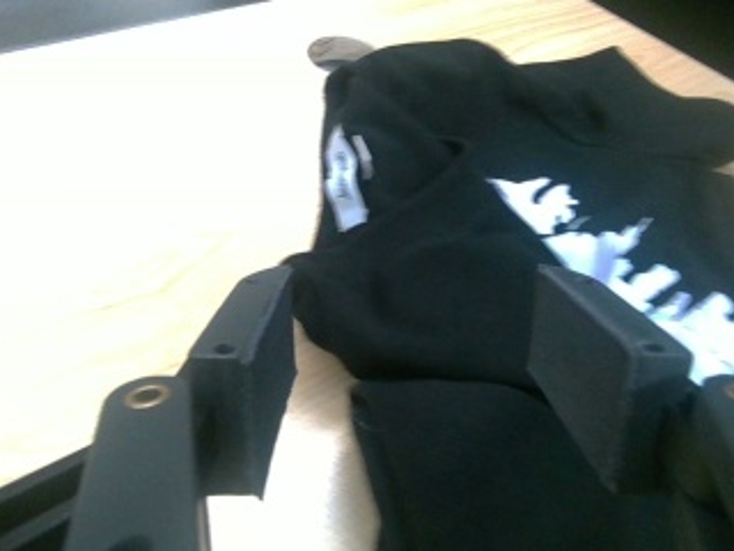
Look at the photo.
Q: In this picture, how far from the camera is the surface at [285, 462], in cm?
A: Maybe 16.7 cm.
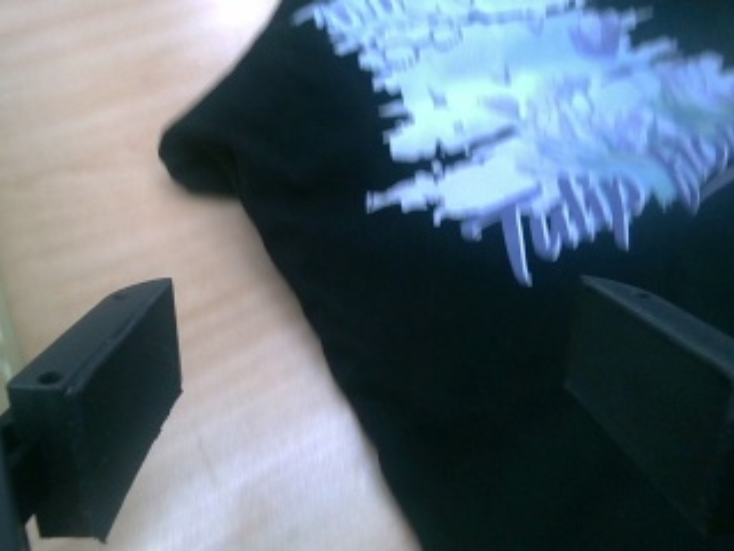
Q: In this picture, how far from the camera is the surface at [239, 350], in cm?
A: Maybe 17.7 cm.
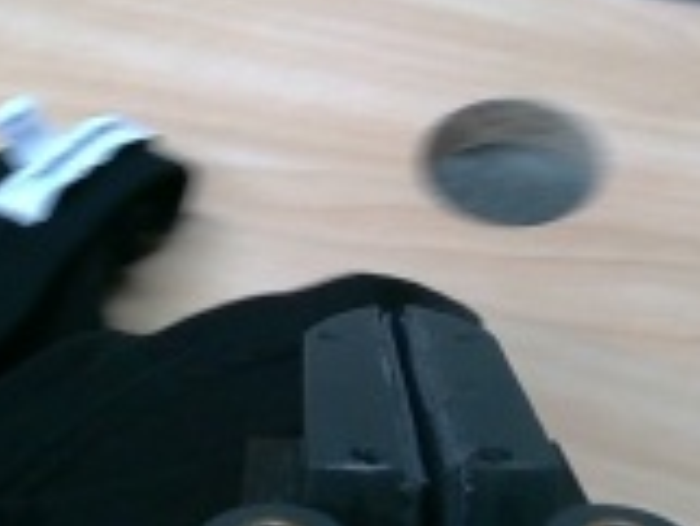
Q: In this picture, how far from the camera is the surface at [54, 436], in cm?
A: Maybe 19.7 cm.
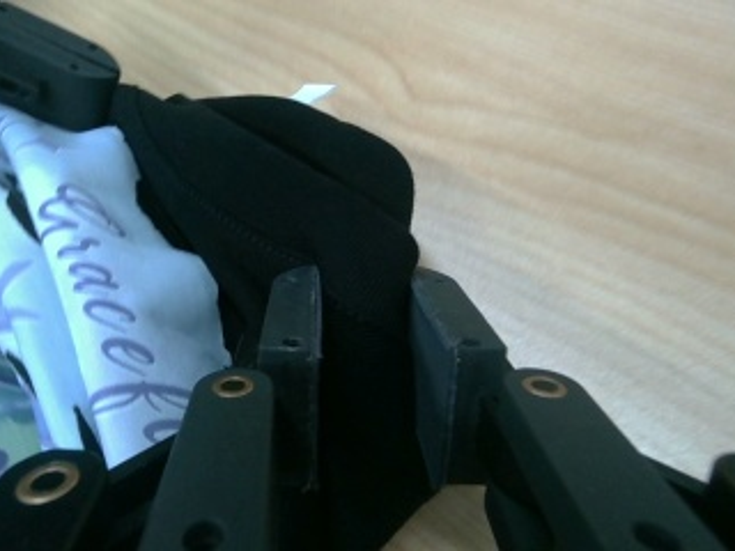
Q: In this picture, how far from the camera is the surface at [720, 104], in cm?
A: Maybe 14.3 cm.
